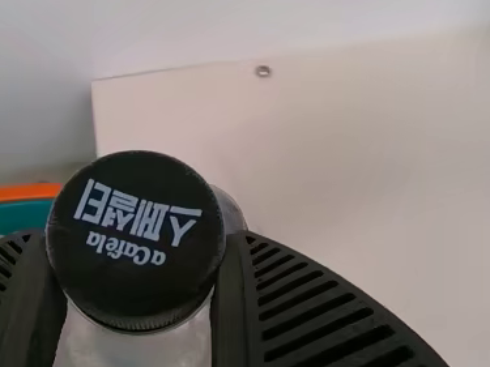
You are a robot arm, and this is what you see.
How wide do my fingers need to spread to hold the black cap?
approximately 38 millimetres
